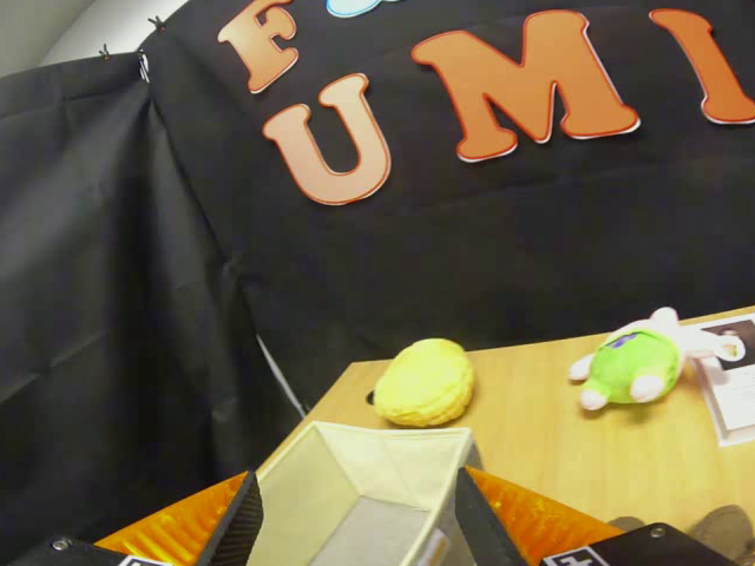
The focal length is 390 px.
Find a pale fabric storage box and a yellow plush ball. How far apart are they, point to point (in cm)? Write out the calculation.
Pale fabric storage box: pixel (359, 538), depth ≈ 40.9 cm
Yellow plush ball: pixel (425, 381), depth ≈ 54.3 cm
Offset across the image ≈ 23.2 cm
Depth offset = 54.3 - 40.9 = 13.4 cm
Distance = √(offset across the image² + depth offset²) = √(23.2² + 13.4²) = 26.8 cm
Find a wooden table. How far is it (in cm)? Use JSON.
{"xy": [652, 466], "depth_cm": 30.6}
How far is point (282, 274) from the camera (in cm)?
101.4
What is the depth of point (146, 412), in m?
0.82
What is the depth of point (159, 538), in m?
0.09
